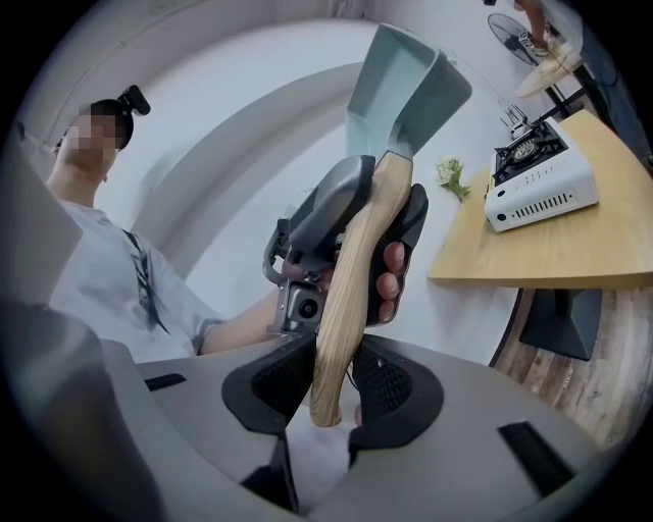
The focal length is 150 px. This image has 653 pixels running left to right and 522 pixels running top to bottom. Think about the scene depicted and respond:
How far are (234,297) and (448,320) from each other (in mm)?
692

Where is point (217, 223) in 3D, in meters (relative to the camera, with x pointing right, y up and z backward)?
(-0.344, 0.109, -0.402)

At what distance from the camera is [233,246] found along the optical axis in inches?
15.81

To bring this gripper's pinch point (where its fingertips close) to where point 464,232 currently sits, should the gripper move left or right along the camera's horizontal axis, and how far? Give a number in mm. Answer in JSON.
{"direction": "right", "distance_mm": 435}

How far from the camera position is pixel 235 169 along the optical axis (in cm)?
42.4

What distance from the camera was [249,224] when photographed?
0.413 m

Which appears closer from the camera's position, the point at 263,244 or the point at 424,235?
the point at 263,244

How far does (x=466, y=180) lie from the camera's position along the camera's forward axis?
1.752ft

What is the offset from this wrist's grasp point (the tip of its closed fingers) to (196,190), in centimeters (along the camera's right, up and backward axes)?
(-40.7, 26.8, -25.6)

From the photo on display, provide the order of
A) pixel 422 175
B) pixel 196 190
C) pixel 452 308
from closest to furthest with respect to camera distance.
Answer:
pixel 196 190 → pixel 452 308 → pixel 422 175

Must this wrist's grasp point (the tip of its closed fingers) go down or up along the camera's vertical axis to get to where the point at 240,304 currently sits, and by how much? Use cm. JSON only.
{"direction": "down", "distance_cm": 7.2}

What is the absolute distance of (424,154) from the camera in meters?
0.525

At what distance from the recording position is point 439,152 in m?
0.540

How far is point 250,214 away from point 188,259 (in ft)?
0.817

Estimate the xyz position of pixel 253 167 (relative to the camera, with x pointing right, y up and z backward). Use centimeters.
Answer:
(-25.3, 30.2, -43.2)

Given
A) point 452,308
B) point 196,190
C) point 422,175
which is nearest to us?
point 196,190

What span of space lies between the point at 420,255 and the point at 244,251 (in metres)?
0.541

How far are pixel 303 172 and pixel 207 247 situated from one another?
0.376 metres

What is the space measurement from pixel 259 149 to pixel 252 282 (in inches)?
17.73

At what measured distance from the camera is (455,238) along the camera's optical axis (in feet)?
1.410

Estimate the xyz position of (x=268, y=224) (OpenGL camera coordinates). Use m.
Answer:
(-0.177, 0.100, -0.419)

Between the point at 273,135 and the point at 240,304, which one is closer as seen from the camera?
the point at 240,304

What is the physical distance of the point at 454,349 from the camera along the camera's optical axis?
432 mm

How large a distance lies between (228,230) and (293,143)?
37.0 centimetres

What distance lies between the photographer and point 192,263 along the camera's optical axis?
381 millimetres

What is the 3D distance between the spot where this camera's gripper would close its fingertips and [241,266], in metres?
0.382

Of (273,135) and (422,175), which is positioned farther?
(422,175)
